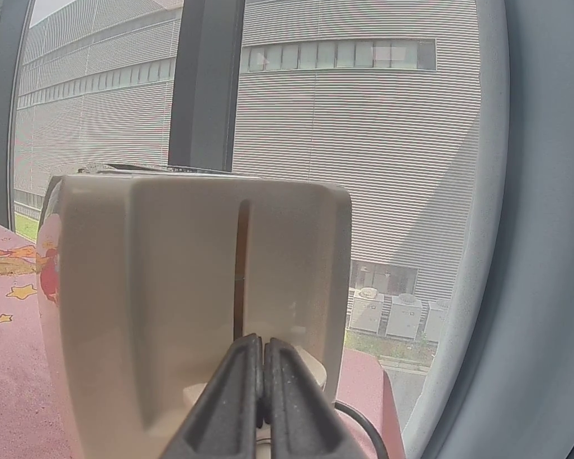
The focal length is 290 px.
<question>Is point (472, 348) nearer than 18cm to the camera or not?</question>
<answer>No.</answer>
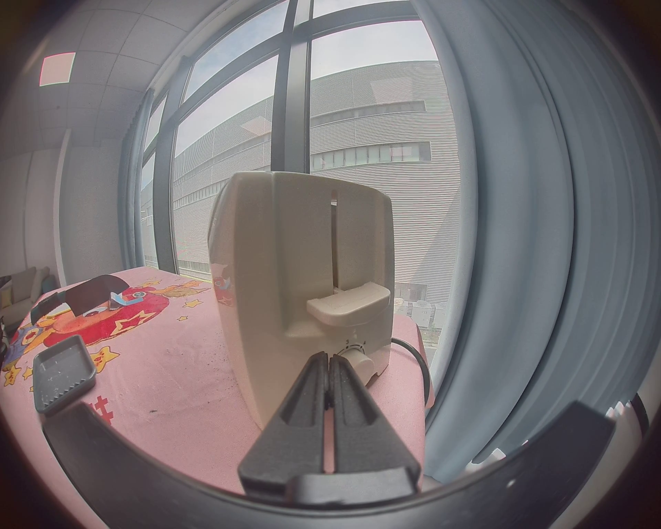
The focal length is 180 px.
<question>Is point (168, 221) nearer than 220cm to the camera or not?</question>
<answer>Yes.</answer>
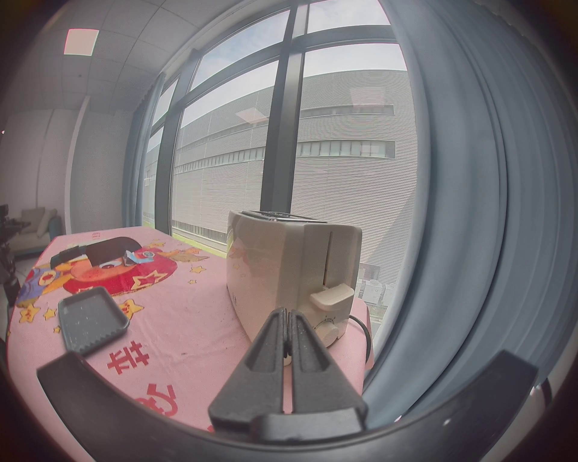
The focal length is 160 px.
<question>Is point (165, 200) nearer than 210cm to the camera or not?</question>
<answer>Yes.</answer>
